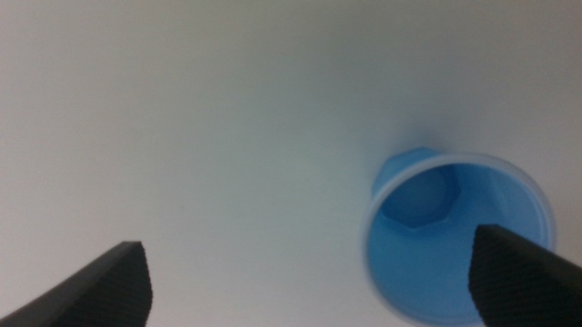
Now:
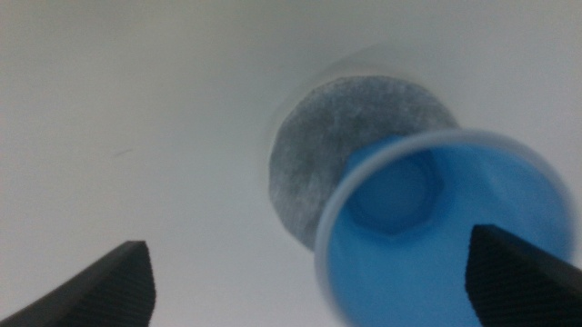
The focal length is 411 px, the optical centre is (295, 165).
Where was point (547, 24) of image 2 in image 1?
out of view
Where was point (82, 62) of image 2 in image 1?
out of view
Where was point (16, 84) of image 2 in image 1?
out of view
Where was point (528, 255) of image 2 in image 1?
on the gripper
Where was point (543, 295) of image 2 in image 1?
on the gripper
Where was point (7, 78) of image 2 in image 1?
out of view
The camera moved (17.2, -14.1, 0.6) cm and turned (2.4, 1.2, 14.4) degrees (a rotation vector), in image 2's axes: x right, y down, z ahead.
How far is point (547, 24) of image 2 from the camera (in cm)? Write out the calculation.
Match in image 1: out of view, so can't triangulate
Estimated depth ≈ 16.9 cm
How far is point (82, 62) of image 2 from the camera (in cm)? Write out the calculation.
Match in image 1: out of view, so can't triangulate
Estimated depth ≈ 17.4 cm
